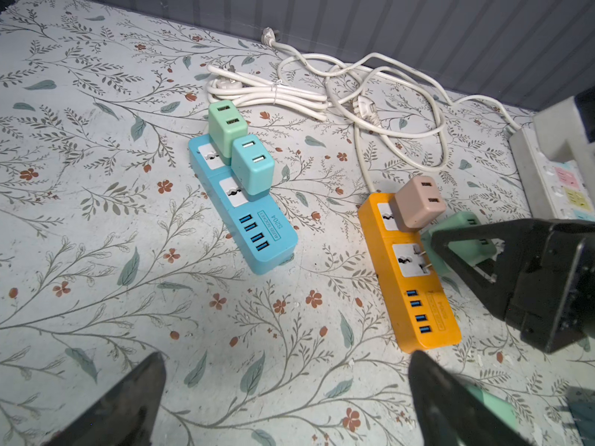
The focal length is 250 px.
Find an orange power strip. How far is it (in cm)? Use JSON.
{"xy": [425, 327], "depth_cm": 23.0}
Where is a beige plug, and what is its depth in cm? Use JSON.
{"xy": [418, 205], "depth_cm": 24.7}
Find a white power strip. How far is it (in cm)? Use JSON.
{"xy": [555, 188], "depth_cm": 37.5}
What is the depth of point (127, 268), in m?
0.230
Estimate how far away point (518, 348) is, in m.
0.271
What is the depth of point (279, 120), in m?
0.372
